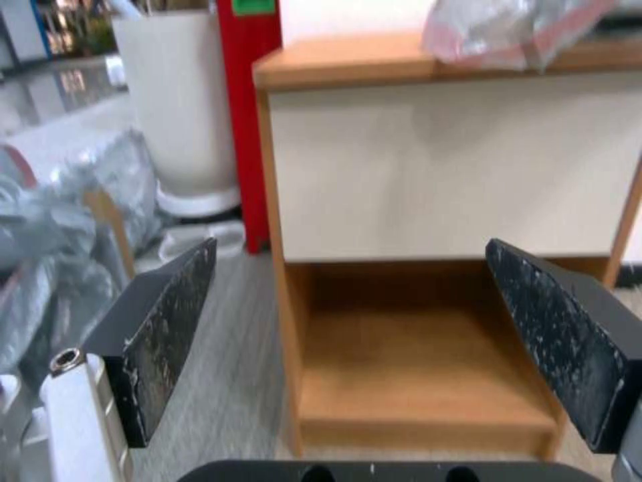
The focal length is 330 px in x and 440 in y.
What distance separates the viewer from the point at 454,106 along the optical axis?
0.998ft

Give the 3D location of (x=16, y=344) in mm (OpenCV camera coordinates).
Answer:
(-467, 120, 495)

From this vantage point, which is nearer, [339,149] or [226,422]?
[339,149]

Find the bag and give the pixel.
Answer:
(508, 28)

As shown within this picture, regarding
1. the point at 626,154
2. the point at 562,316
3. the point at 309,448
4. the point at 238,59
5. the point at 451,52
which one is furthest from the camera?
the point at 238,59

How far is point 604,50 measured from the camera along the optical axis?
26.5cm

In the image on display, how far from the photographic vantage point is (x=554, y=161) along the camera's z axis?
0.317m

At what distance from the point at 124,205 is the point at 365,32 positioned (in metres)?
0.733

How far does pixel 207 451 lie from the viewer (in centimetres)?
53.3

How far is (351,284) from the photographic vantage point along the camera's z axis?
27.65 inches

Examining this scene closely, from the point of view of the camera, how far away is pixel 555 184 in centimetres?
32.6

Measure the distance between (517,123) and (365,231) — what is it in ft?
0.547

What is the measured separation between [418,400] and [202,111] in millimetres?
789

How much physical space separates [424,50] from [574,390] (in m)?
0.282

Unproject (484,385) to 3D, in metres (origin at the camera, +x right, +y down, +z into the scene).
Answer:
(0.255, 0.170, 0.504)

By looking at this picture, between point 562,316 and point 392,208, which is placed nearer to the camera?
point 562,316

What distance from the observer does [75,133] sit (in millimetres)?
2285

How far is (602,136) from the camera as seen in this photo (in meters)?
0.304
